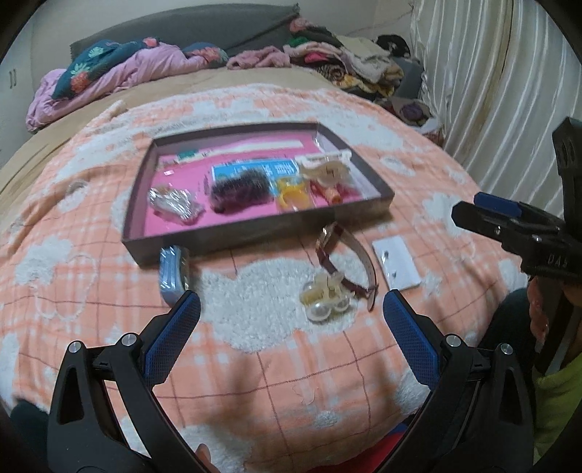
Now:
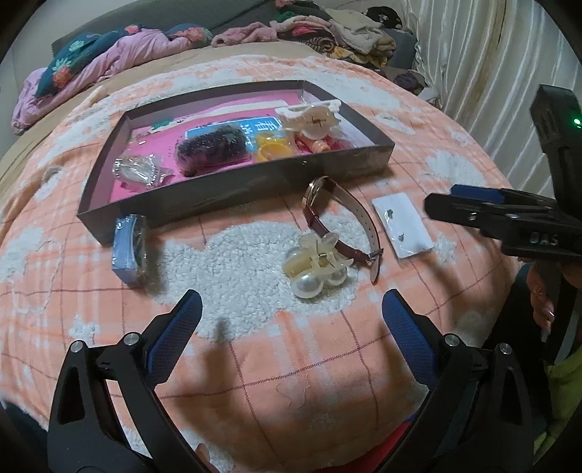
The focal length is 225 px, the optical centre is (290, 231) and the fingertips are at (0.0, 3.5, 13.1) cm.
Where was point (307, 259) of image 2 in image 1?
[319, 291]
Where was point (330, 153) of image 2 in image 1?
[341, 204]
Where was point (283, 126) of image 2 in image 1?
[300, 171]
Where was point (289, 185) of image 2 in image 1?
[305, 228]
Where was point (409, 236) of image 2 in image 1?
[400, 273]
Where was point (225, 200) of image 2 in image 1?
[253, 238]
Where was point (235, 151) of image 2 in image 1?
[260, 194]
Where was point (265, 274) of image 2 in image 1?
[285, 301]
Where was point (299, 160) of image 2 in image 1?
[316, 210]
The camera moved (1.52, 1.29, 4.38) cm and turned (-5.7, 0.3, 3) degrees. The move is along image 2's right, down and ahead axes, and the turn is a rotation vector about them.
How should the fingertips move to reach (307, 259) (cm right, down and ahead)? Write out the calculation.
Same point in image 1: (319, 291)
Lens distortion: too large to triangulate
Estimated depth: about 14.3 cm
Right of the camera = (x - centre x) * depth / focal length = (307 - 290) * 14.3 / 225 = 1.1 cm
Down from the camera = (y - centre y) * depth / focal length = (259 - 231) * 14.3 / 225 = 1.8 cm
From the fingertips = (right, down, depth) - fingertips = (1.1, 1.8, 14.3) - (0.0, 3.5, 13.1) = (1.1, -1.7, 1.2) cm
Between the fingers? no
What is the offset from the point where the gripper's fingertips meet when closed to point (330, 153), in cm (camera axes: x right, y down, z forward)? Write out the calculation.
Same point in image 1: (341, 204)
Lens distortion: too large to triangulate
Estimated depth: about 17.5 cm
Right of the camera: about 3.3 cm
Down from the camera: about -6.5 cm
From the fingertips = (right, down, depth) - fingertips = (3.3, -6.5, 17.5) - (0.0, 3.5, 13.1) = (3.3, -10.0, 4.4) cm
Between the fingers? no
